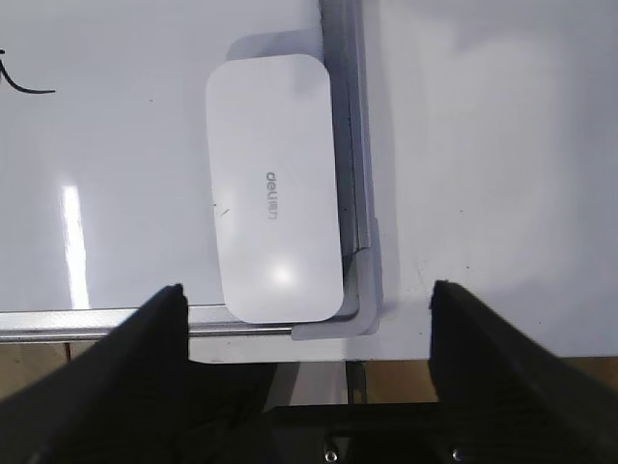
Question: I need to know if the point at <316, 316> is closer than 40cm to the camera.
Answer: yes

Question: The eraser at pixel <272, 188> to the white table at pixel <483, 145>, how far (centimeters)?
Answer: 11.5cm

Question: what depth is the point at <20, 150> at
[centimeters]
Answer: 26.5cm

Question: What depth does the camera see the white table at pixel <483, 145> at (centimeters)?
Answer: 25.0cm

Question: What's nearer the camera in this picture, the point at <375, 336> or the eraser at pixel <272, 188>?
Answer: the eraser at pixel <272, 188>

